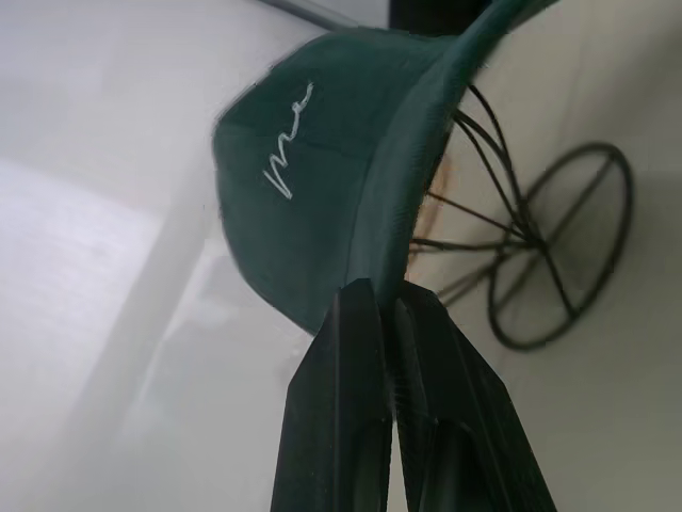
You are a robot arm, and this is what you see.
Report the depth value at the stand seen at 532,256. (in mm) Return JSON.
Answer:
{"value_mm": 267}
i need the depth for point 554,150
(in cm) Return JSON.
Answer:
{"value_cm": 28.5}
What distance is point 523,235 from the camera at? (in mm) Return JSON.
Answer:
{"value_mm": 283}
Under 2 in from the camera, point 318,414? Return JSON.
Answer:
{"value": false}
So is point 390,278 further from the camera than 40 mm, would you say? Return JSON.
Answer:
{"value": true}
